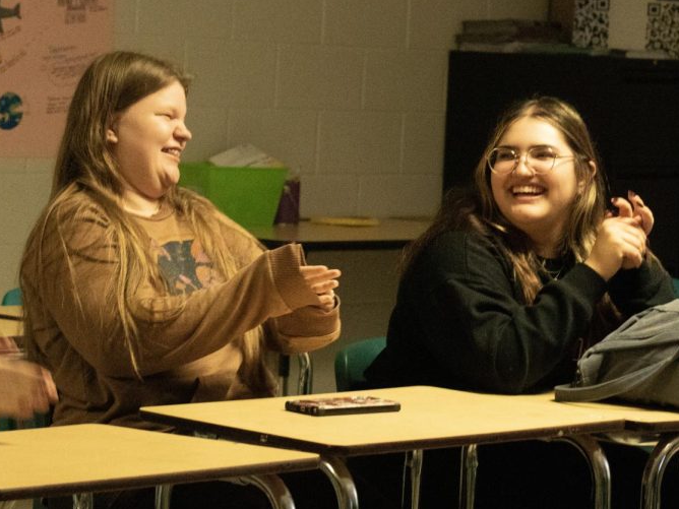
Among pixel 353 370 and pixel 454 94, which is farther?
pixel 454 94

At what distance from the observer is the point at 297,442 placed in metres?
4.20

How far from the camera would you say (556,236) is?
5.60 m

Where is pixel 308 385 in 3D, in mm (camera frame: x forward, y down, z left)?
(6770, 302, 71)

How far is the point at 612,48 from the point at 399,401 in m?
5.60

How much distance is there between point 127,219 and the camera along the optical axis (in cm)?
497

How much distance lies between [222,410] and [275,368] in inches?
40.6

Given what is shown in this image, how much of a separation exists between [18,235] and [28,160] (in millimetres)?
226

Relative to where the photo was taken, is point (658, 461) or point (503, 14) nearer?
point (658, 461)

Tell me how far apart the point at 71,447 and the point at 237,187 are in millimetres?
5044

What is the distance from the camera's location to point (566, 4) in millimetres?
10738

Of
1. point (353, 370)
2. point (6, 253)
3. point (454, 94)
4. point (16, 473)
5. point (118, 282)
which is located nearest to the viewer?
point (16, 473)

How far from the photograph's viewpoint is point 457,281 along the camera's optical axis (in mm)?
5277

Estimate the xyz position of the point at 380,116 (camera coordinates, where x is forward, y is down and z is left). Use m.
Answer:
(10.15, -0.48, -0.14)

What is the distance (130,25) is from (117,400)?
4.26 metres

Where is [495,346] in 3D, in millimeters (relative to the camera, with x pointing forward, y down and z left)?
(5187, 163, -275)

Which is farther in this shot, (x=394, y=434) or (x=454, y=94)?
(x=454, y=94)

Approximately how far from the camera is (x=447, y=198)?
565 centimetres

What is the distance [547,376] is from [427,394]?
41 centimetres

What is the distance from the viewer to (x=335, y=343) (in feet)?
32.8

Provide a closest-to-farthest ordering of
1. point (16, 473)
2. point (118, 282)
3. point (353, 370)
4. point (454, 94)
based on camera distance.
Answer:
point (16, 473)
point (118, 282)
point (353, 370)
point (454, 94)

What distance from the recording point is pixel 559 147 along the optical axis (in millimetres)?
5557

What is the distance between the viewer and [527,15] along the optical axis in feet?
35.5
